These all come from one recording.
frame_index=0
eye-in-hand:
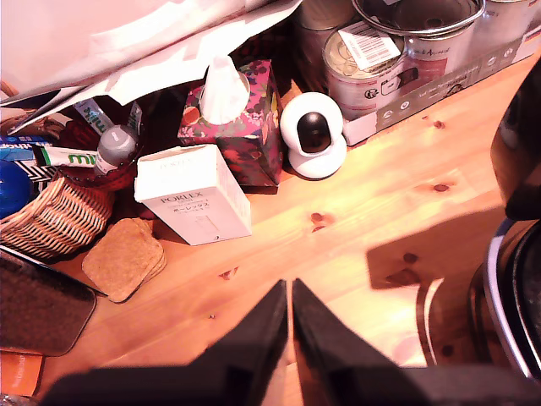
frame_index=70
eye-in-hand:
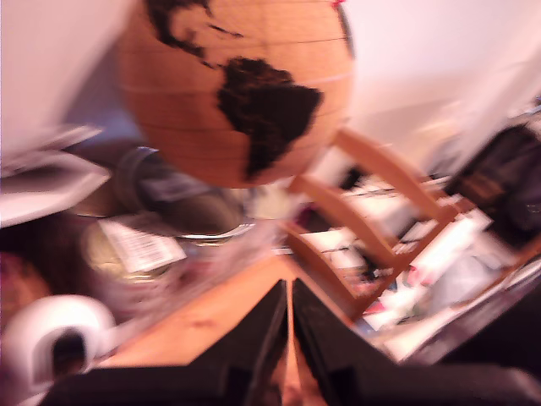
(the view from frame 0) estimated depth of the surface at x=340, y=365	3.0 inches
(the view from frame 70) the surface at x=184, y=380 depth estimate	2.2 inches
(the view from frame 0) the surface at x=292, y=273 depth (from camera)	18.9 inches
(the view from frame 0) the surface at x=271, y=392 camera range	3.7 inches
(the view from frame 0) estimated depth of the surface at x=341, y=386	2.5 inches
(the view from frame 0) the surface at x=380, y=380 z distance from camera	2.1 inches
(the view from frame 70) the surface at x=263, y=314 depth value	4.1 inches
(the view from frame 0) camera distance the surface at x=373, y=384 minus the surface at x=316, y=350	-1.2 inches
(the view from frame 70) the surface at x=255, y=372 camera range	3.0 inches
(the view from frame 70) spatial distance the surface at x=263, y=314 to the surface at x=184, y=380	1.9 inches
